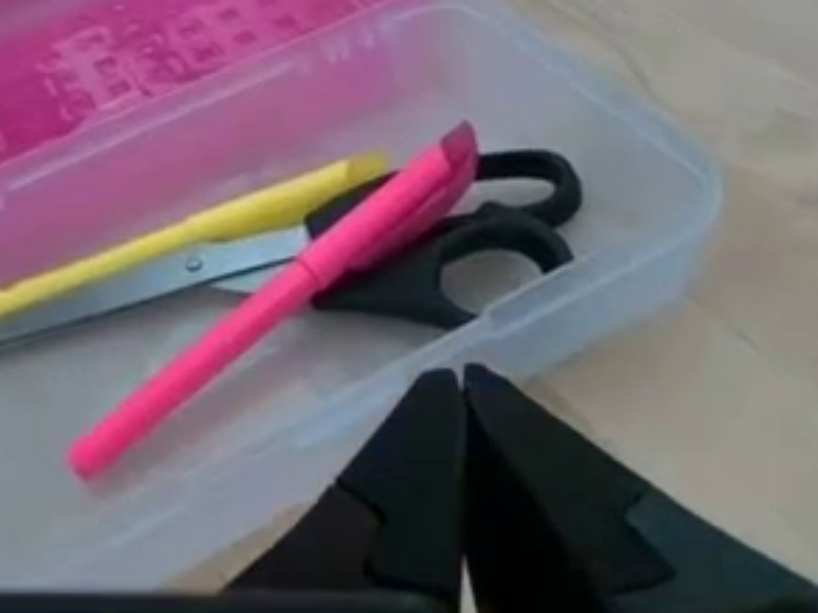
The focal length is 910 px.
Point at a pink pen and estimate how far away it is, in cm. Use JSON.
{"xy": [409, 203], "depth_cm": 24.3}
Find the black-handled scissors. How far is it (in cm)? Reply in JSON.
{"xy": [397, 288], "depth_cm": 23.7}
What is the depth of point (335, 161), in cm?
28.9
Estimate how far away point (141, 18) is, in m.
0.367
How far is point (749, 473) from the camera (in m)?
0.196
